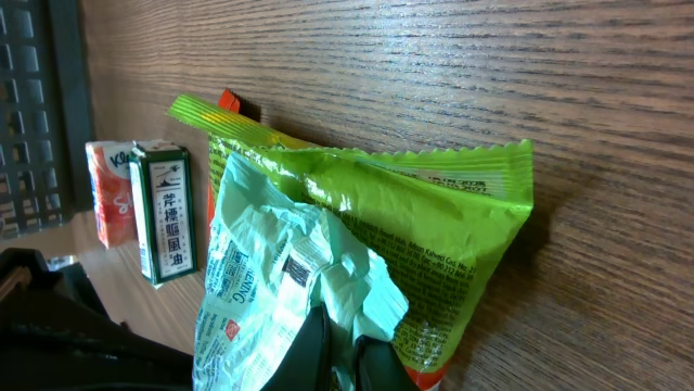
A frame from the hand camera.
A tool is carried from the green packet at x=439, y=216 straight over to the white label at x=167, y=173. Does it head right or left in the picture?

left

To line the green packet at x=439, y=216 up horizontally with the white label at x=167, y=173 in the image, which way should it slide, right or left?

left

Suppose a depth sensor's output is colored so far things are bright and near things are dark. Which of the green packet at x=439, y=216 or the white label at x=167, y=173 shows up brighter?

the white label

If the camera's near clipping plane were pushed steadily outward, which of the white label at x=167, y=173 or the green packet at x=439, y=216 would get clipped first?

the green packet

